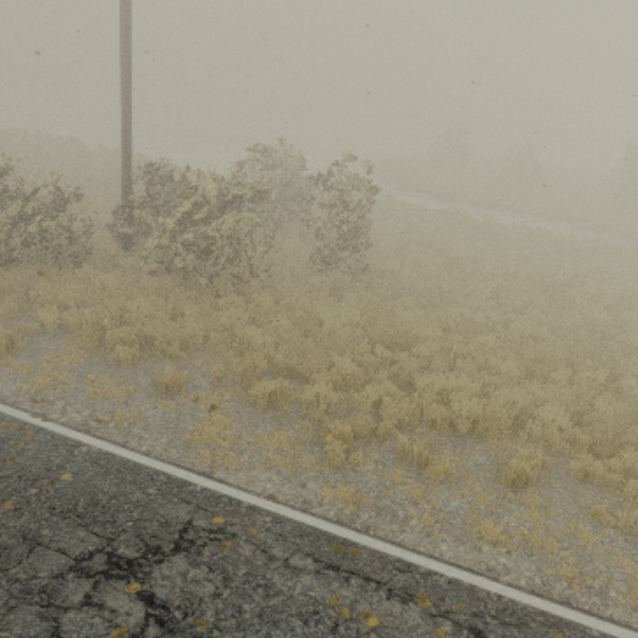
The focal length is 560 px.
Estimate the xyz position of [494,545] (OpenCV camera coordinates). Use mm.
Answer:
(2239, 2879, 6634)

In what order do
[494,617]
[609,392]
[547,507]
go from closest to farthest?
[494,617], [547,507], [609,392]

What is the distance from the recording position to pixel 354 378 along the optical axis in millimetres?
10400

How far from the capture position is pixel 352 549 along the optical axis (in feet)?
20.6

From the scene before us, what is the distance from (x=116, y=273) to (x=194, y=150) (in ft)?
84.6

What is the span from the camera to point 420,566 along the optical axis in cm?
607

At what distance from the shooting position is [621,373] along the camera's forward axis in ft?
35.3

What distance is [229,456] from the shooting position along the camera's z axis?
311 inches

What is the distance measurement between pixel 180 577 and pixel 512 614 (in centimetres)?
356

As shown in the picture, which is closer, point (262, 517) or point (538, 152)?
point (262, 517)

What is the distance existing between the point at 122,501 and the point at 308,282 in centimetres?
916

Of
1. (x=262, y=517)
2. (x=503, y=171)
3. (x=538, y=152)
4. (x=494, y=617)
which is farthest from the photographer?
(x=538, y=152)

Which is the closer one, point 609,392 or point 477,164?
point 609,392

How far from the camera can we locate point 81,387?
9779mm

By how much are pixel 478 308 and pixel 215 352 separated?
6.97 metres

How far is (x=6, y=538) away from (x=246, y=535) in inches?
102

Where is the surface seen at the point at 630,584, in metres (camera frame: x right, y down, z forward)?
(3.73, 3.17, 6.06)

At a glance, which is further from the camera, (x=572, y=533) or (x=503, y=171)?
(x=503, y=171)

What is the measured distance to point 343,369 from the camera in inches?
407
